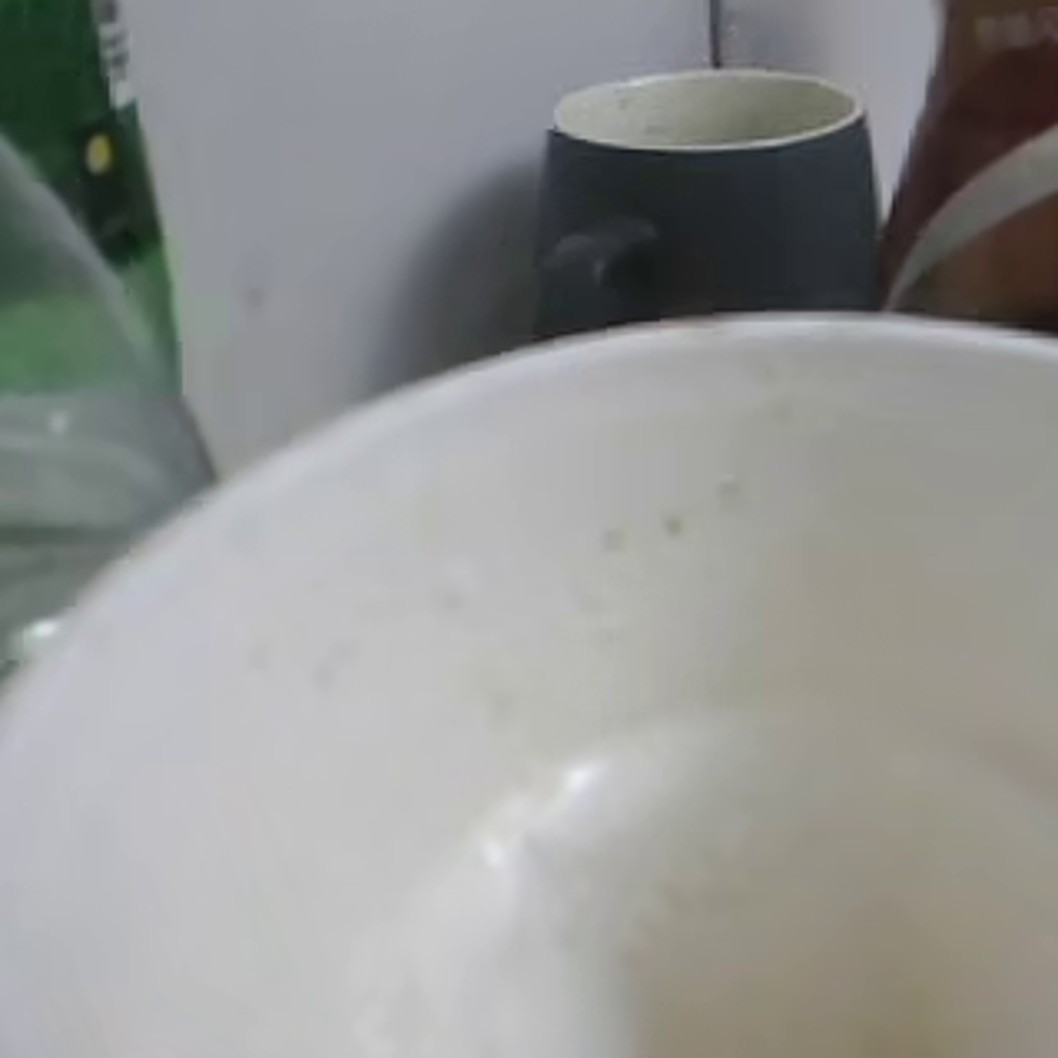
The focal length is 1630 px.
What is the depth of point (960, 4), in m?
0.275
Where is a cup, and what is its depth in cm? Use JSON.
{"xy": [704, 190], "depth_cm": 35.7}
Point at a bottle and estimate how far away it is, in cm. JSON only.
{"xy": [1019, 217], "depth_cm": 28.5}
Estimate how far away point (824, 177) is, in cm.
36.5
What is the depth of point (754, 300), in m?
0.367
